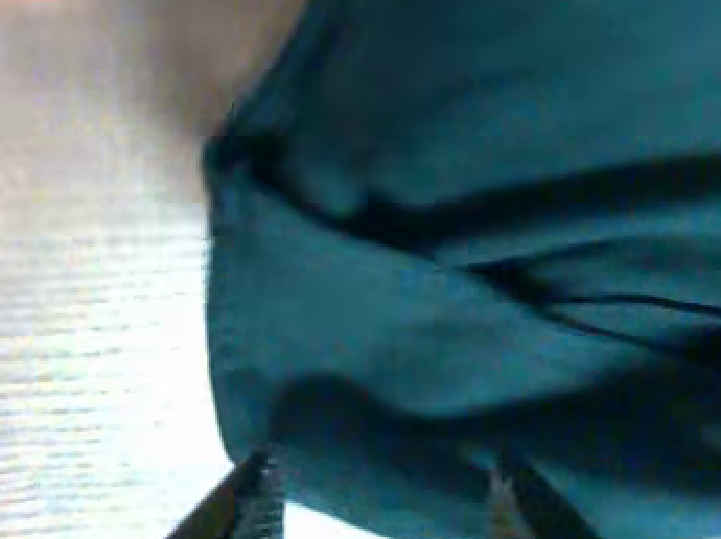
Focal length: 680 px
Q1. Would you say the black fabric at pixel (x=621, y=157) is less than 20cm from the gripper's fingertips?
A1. Yes

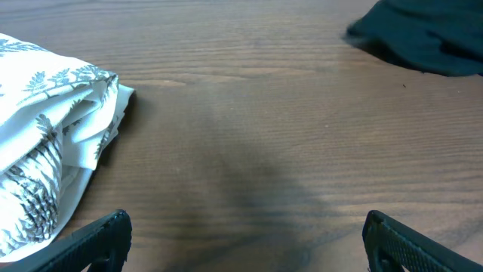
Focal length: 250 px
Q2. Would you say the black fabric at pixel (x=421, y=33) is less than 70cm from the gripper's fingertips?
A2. Yes

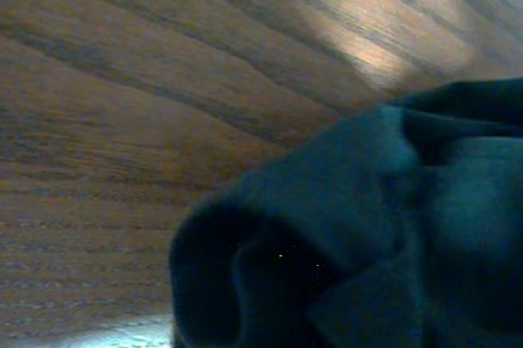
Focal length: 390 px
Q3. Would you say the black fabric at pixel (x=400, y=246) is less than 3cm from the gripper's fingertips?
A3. No

